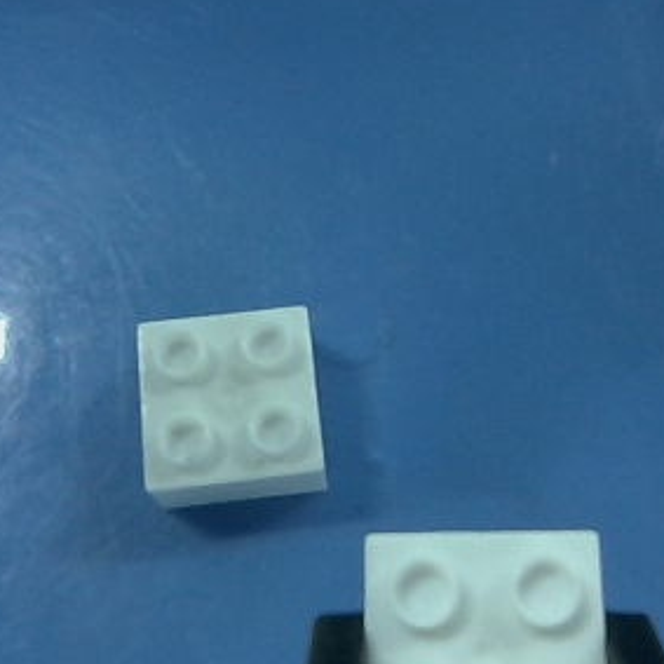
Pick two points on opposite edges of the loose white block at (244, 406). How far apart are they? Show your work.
Physical size ≈ 3.2 cm
Opposite edges: (142, 417), (317, 399)
Size in pixels = √((317 - 142)² + (417 - 399)²) = 176 px
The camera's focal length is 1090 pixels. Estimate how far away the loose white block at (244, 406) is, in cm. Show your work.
Distance = focal length × physical size / size in pixels = 1090 × 3.2 / 176 = 19.8 cm
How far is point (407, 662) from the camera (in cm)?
14.4
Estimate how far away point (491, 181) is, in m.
0.240
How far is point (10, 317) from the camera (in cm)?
22.5
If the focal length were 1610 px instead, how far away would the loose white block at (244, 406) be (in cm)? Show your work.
Distance = focal length × physical size / size in pixels = 1610 × 3.2 / 176 = 29.3 cm
